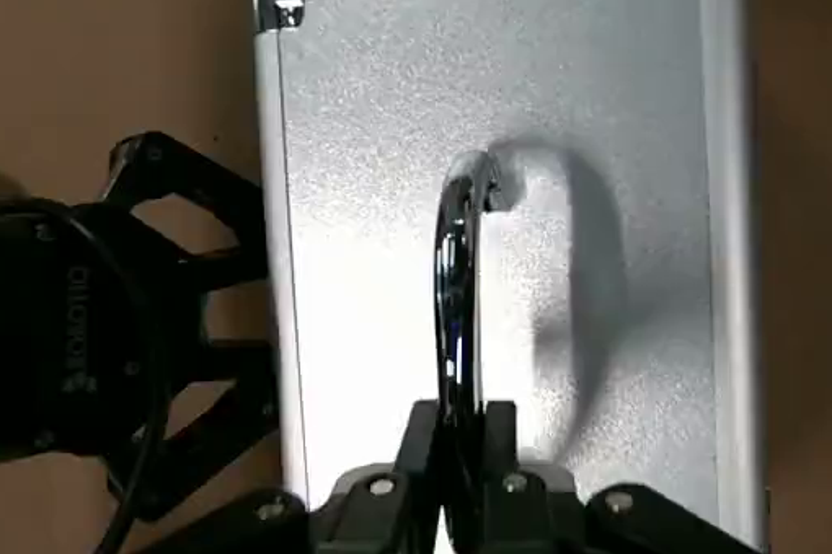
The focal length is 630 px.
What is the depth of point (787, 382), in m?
0.32
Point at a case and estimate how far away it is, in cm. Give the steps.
Location: (578, 51)
Edge pixels: (270, 242), (749, 225)
Size in the image = sqrt((749 - 270)**2 + (242 - 225)**2) = 479 px
True size ~ 15.0 cm
Depth = focal length * true size / size in the image = 630 * 15.0 / 479 = 19.7 cm
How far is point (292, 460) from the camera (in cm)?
21.5
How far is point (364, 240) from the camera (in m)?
0.20
